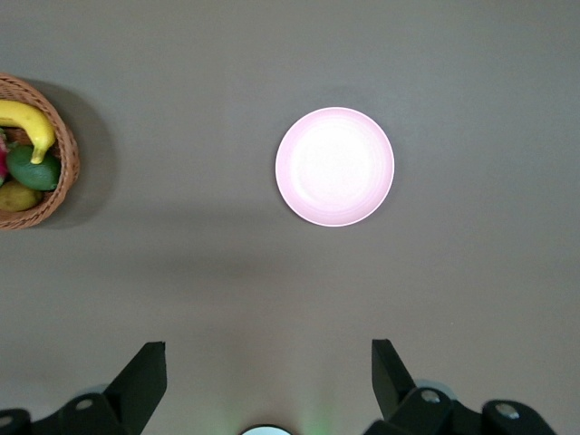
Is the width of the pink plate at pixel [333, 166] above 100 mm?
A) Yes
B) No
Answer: A)
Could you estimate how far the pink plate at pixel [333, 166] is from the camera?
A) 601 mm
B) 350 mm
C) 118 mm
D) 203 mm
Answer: A)
